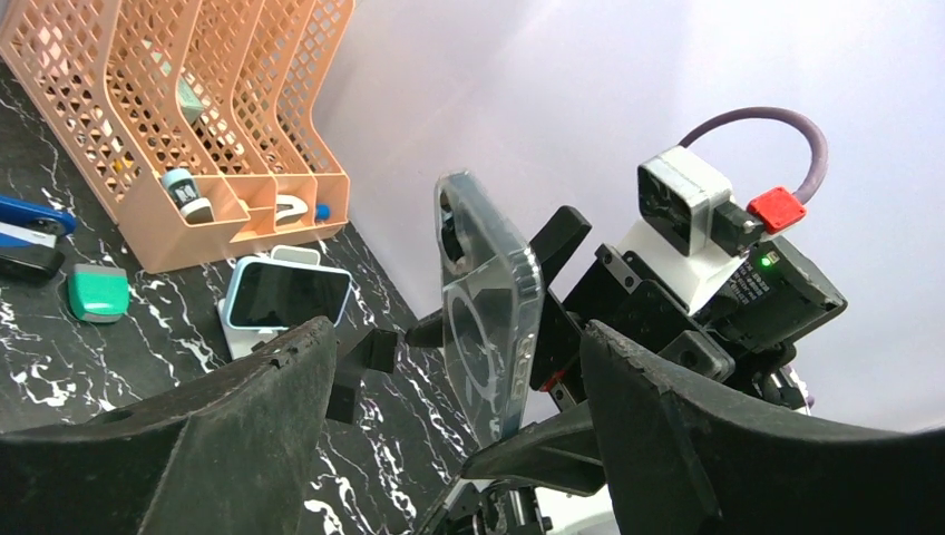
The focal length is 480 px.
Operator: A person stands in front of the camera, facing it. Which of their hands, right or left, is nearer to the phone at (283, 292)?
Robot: right
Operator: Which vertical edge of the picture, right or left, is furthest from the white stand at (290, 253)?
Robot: right
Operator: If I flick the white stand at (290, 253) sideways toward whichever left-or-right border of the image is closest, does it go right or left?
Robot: left
